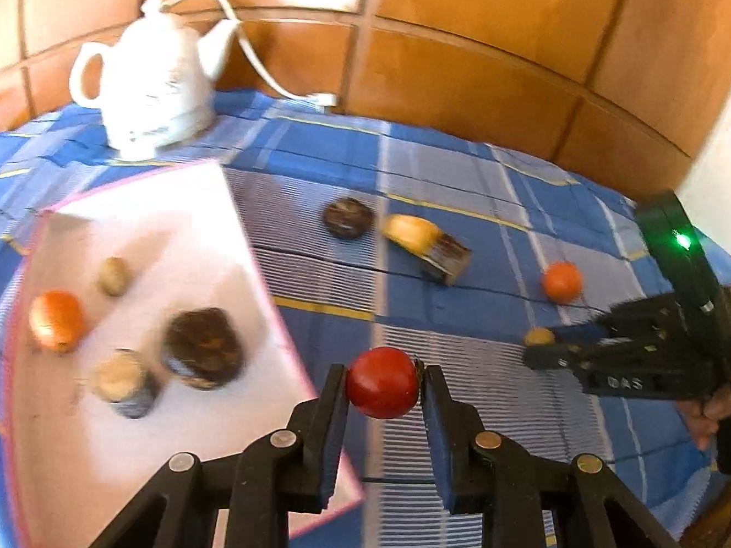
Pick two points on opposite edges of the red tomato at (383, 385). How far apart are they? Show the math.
Real size ≈ 2.5 cm
Endpoints: (383, 346), (383, 419)
Apparent size = 419 − 346 = 73 px
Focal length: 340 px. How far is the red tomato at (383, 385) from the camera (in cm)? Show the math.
Depth = focal length × real size ÷ apparent size = 340 × 2.5 ÷ 73 = 11.6 cm
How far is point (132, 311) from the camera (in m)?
0.185
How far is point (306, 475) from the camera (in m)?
0.067
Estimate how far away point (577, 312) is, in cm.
28.8
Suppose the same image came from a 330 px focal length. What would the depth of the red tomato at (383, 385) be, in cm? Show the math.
Depth = focal length × real size ÷ apparent size = 330 × 2.5 ÷ 73 = 11.3 cm
